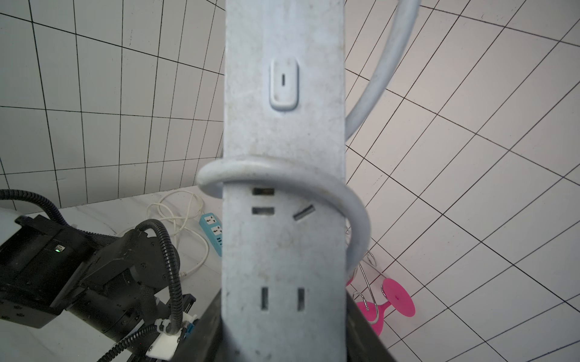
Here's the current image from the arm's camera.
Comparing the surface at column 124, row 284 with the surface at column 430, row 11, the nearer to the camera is the surface at column 124, row 284.
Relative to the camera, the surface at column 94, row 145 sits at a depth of 583 mm.
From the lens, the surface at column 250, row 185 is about 80 mm away.
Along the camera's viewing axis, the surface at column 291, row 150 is 80 mm out.
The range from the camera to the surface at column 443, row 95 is 425 mm.
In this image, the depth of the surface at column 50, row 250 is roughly 210 mm.
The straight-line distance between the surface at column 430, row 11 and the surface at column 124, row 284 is 684 mm.
